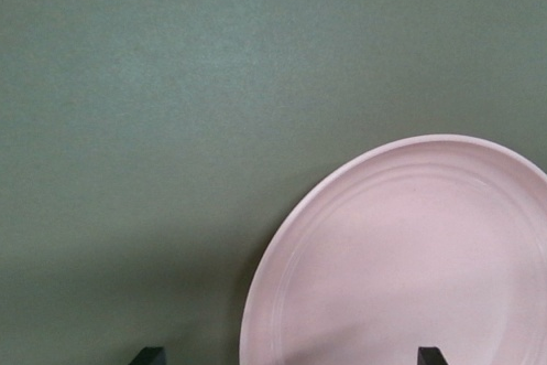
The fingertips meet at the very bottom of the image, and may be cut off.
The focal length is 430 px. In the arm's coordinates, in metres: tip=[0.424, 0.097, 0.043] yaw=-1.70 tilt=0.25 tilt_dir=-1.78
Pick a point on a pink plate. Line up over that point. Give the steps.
Pink plate: at (426, 279)
Spot straight below the gripper: (276, 317)
Offset right in the picture ≈ 0.085 m
Offset up in the picture ≈ 0.008 m
Picture right, in the arm's axes = (cos(yaw), sin(yaw)) = (cos(-1.70), sin(-1.70)) = (-0.129, -0.992)
Picture up, in the arm's axes = (-sin(yaw), cos(yaw)) = (0.992, -0.129)
Move = offset right × picture right + offset up × picture up = 0.085 × (-0.129, -0.992) + 0.008 × (0.992, -0.129) = (-0.003, -0.085) m
Target = tip + move = (0.424, 0.097) + (-0.003, -0.085) = (0.421, 0.012) m
Length of the move = √((-0.003)² + (-0.085)²) = 0.085 m
Lined up already (within 0.02 m)? 0.085 ≥ 0.02, so no
